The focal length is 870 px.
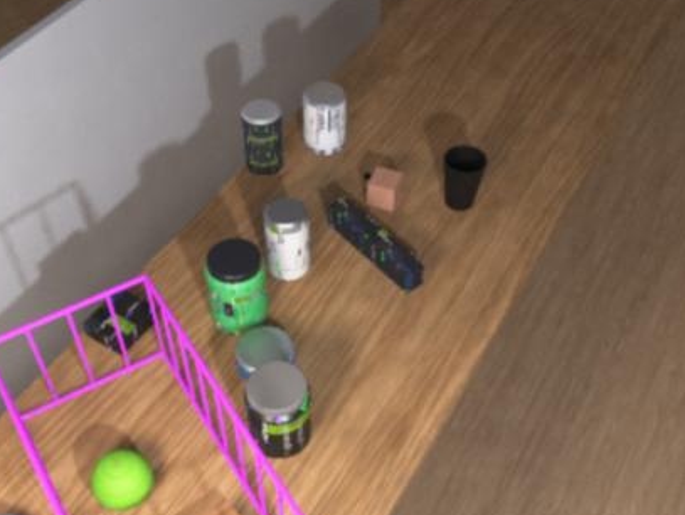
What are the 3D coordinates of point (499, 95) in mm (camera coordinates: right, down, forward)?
(300, -311, 1686)

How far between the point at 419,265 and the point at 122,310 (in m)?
0.450

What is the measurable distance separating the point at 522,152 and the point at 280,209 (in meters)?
0.516

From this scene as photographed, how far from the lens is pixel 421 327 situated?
4.253 ft

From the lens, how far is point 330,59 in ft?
7.776

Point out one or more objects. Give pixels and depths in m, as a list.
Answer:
- box (128, 318): 1.260 m
- jar (236, 285): 1.199 m

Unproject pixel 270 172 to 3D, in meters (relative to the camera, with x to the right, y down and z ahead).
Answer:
(-0.126, -0.147, 1.510)

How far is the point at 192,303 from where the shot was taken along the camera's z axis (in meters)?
1.322

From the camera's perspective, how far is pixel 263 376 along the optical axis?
3.583ft

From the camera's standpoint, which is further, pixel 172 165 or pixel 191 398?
pixel 172 165

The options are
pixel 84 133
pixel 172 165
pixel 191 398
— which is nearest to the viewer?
pixel 191 398

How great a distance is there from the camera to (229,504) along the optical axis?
3.470ft

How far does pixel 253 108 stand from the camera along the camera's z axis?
145.3cm

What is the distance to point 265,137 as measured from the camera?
1.452 metres

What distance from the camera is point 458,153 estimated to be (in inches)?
56.96

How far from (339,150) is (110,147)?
1.460ft

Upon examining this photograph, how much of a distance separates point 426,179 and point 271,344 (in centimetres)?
46.2
